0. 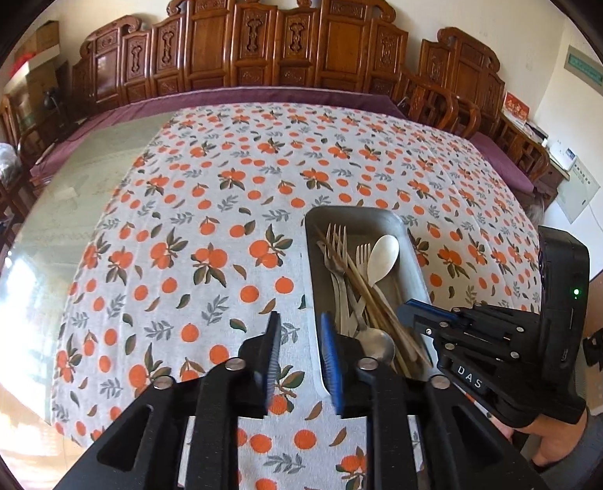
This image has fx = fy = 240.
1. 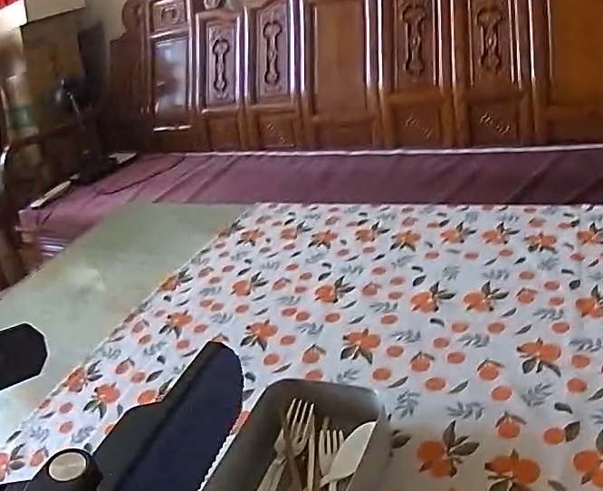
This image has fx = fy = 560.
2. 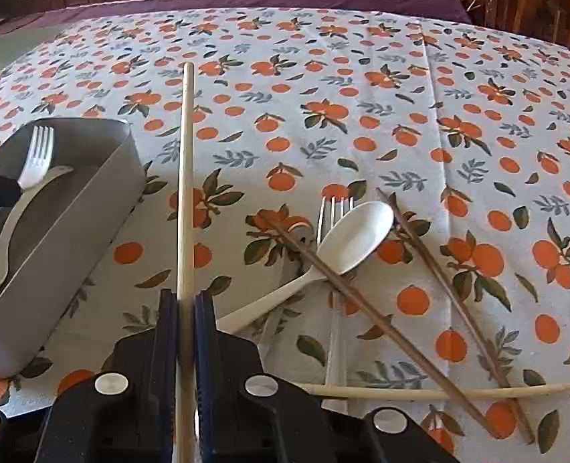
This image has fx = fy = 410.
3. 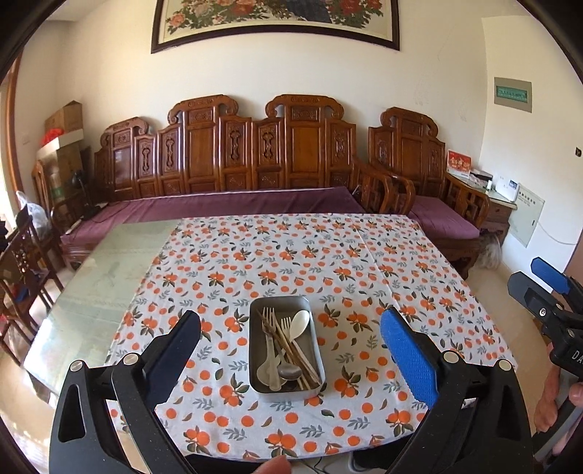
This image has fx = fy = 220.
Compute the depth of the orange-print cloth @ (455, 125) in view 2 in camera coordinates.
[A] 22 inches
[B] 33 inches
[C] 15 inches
C
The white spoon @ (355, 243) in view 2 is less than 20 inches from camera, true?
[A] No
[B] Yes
B
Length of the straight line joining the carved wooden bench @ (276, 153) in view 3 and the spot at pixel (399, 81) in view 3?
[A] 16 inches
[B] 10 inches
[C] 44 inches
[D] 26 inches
C
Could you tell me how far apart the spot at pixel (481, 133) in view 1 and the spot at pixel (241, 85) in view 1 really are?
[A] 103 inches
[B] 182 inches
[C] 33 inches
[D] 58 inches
C
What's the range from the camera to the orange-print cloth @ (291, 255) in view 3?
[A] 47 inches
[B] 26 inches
B
